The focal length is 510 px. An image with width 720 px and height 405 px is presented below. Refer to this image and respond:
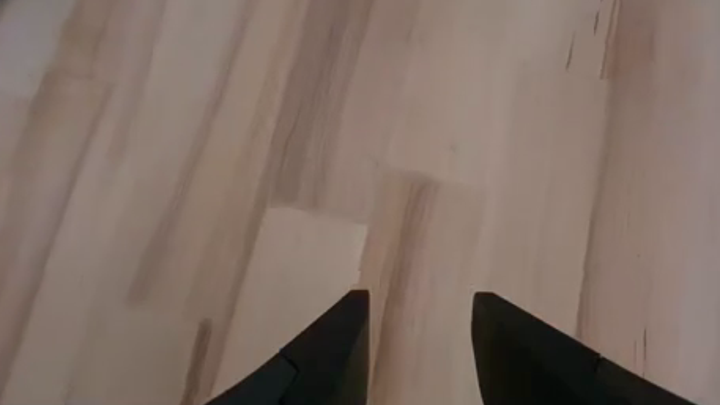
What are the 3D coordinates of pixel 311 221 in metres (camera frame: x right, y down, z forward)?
(-0.019, 0.008, 0.204)

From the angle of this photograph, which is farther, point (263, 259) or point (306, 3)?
point (306, 3)

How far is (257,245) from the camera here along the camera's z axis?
20.0cm

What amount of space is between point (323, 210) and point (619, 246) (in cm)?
12.8

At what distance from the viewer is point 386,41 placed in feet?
0.737

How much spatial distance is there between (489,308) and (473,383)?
115 millimetres

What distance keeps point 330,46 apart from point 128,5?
0.274ft

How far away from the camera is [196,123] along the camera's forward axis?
0.683 ft

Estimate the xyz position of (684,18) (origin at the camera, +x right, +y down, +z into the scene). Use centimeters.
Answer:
(15.8, -8.9, 24.4)

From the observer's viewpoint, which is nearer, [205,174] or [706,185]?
[205,174]

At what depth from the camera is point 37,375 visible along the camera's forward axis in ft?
0.596

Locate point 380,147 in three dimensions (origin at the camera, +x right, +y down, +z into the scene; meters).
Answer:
(0.009, -0.023, 0.214)

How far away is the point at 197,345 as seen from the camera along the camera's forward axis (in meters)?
0.189

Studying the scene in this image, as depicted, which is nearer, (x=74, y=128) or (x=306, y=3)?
(x=74, y=128)

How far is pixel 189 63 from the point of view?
214 millimetres

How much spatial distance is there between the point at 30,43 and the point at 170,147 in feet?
0.226

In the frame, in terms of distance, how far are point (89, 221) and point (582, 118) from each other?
0.209 metres

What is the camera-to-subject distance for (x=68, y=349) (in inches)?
7.28

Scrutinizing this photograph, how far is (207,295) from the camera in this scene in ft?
0.636

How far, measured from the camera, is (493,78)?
226mm

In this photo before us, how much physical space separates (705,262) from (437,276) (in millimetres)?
123
